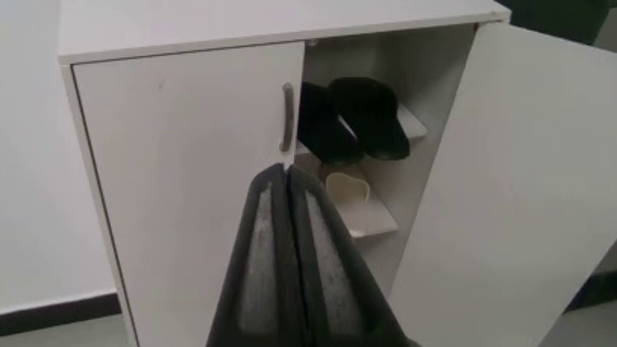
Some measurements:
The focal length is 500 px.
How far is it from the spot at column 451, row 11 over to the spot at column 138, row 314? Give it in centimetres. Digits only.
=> 66.9
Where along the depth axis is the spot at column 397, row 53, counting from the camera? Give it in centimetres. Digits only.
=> 97.8
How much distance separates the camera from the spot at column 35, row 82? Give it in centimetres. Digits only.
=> 82.7
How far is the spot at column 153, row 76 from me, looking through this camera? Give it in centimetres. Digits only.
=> 56.6
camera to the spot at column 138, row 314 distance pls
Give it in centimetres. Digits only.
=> 81.2
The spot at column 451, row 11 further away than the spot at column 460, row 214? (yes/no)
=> No
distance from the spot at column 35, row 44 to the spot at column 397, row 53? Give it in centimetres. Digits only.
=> 64.9
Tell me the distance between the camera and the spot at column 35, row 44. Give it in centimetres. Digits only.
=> 79.1
